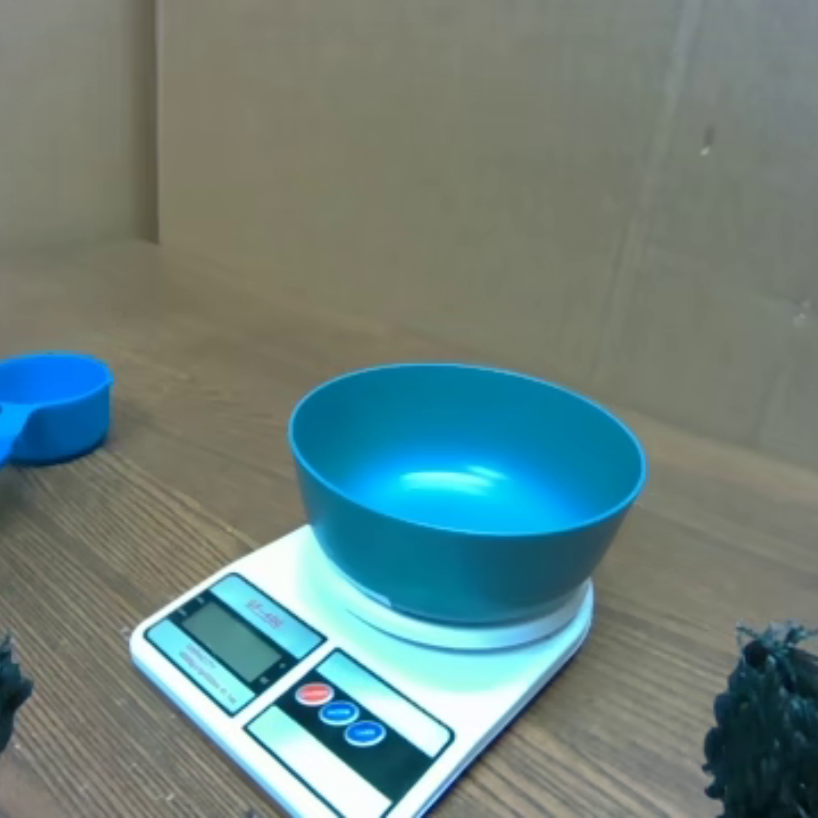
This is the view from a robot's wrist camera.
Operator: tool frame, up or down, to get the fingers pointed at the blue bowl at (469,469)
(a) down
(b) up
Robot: a
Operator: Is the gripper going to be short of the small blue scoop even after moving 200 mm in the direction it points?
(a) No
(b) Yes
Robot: b
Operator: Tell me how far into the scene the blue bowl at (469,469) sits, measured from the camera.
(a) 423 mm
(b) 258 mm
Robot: a
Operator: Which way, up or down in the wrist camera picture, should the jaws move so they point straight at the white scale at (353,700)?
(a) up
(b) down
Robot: b
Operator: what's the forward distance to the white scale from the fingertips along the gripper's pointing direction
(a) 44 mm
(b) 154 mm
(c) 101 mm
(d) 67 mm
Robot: b
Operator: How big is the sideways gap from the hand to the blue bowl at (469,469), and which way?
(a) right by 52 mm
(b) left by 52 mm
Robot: a
